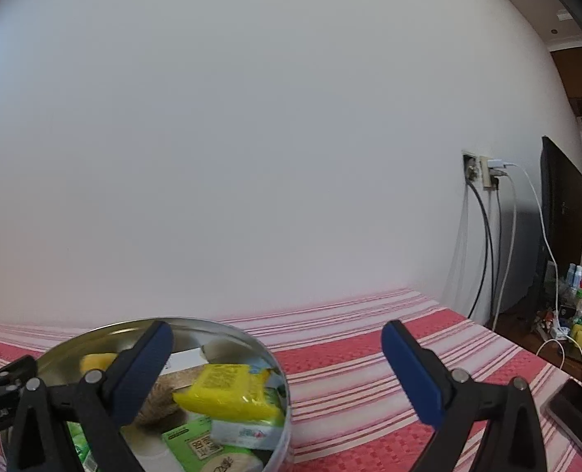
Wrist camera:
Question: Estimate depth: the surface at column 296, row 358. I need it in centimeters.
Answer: 29.0

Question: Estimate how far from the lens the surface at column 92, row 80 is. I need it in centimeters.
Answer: 27.2

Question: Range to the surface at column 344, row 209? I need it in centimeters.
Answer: 43.5

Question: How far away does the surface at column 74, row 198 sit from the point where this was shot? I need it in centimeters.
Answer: 30.7

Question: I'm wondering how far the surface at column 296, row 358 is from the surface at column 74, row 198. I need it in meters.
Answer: 0.426

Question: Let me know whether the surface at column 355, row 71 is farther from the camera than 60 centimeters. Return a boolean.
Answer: false

